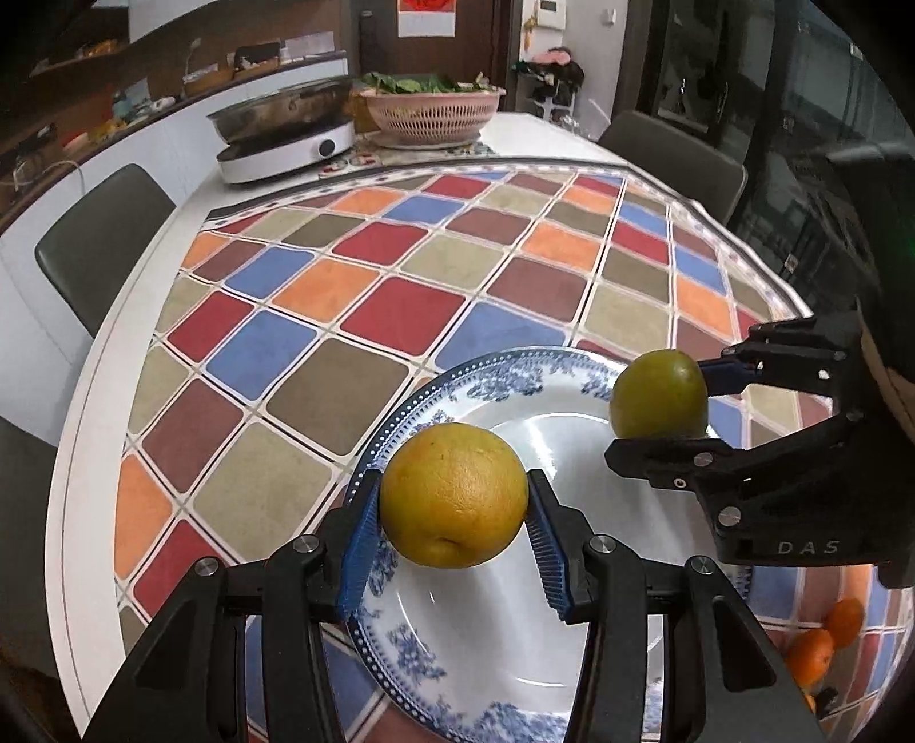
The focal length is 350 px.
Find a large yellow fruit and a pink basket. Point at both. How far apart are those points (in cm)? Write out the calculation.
Large yellow fruit: at (452, 504), depth ~ 8.7 cm
Pink basket: at (414, 117), depth ~ 41.3 cm
Gap across the image ~ 44.3 cm
Depth gap = 41.3 - 8.7 = 32.6 cm
Distance = sqrt(gap across the image**2 + depth gap**2) = sqrt(44.3**2 + 32.6**2) = 55.0 cm
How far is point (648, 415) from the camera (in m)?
0.12
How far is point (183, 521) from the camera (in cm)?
14.7
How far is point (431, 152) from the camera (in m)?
0.48
